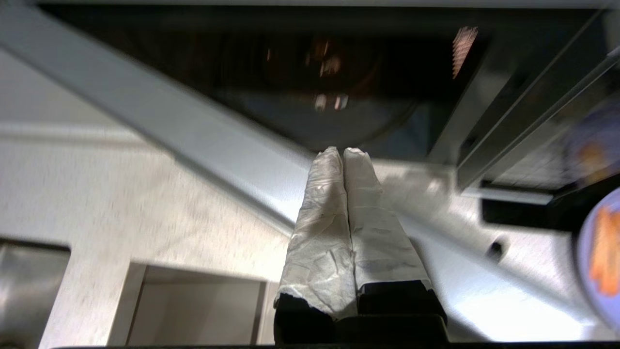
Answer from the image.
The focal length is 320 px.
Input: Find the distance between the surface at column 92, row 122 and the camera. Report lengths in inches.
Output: about 19 in
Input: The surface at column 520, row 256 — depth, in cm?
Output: about 39 cm
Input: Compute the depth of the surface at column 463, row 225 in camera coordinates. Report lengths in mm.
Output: about 403 mm
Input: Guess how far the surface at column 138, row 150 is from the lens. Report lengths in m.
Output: about 0.47 m
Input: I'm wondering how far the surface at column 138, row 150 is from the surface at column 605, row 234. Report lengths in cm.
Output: about 63 cm
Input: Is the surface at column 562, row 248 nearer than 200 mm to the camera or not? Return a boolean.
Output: false
